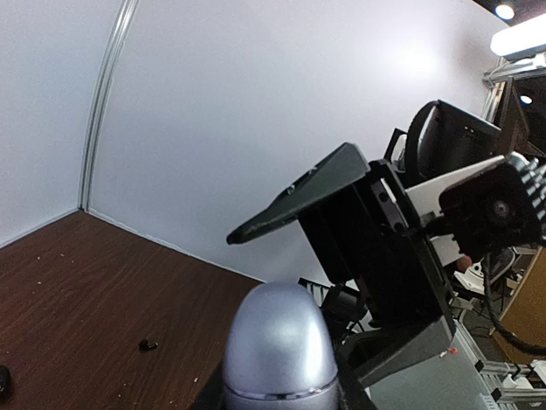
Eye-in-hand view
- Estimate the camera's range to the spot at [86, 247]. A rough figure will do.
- 604mm, roughly.
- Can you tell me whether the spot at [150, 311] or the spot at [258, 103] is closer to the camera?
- the spot at [150, 311]
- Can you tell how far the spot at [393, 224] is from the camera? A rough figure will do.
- 154mm from the camera.
